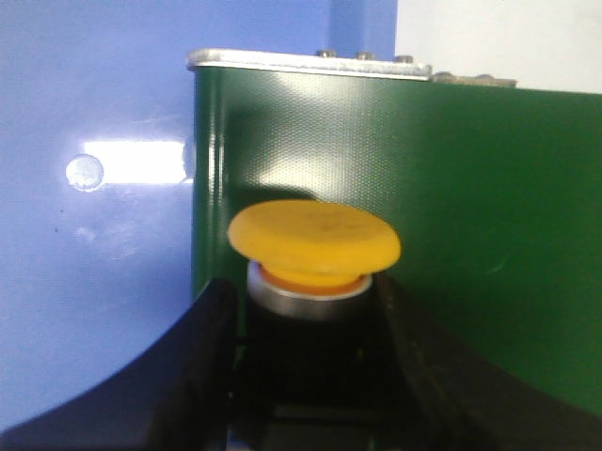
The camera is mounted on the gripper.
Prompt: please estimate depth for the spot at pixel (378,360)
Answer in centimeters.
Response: 10.3

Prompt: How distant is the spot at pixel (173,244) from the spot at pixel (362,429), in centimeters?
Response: 13.9

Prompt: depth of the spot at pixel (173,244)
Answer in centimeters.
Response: 21.6

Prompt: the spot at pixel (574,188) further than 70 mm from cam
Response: Yes.

